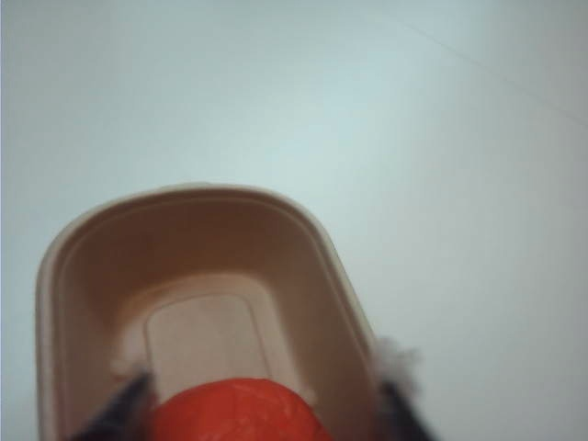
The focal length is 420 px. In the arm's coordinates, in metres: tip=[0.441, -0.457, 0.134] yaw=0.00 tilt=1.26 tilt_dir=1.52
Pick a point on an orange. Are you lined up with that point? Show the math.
Orange: at (234, 414)
Going straight down, the gripper lands at: (252, 423)
Error right in the picture ≈ -0.005 m
Error up in the picture ≈ 0.002 m
Picture right, in the arm's axes = (cos(yaw), sin(yaw)) = (cos(0.00), sin(0.00)) = (1.000, 0.000)
Picture up, in the arm's axes = (-sin(yaw), cos(yaw)) = (0.000, 1.000)
Move = error right × picture right + error up × picture up = -0.005 × (1.000, 0.000) + 0.002 × (0.000, 1.000) = (-0.005, 0.002) m
Target = tip + move = (0.441, -0.457) + (-0.005, 0.002) = (0.436, -0.455) m
Distance to move = √((-0.005)² + 0.002²) = 0.005 m
Lined up (within 0.02 m)? 0.005 < 0.02, so yes
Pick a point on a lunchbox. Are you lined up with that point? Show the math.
Lunchbox: at (194, 195)
Going straight down, the gripper lands at: (252, 423)
Error right in the picture ≈ -0.035 m
Error up in the picture ≈ 0.100 m
Picture right, in the arm's axes = (cos(yaw), sin(yaw)) = (cos(0.00), sin(0.00)) = (1.000, 0.000)
Picture up, in the arm's axes = (-sin(yaw), cos(yaw)) = (0.000, 1.000)
Move = error right × picture right + error up × picture up = -0.035 × (1.000, 0.000) + 0.100 × (0.000, 1.000) = (-0.035, 0.100) m
Target = tip + move = (0.441, -0.457) + (-0.035, 0.100) = (0.406, -0.357) m
Distance to move = √((-0.035)² + 0.100²) = 0.106 m
Lined up (within 0.02 m)? 0.106 ≥ 0.02, so no
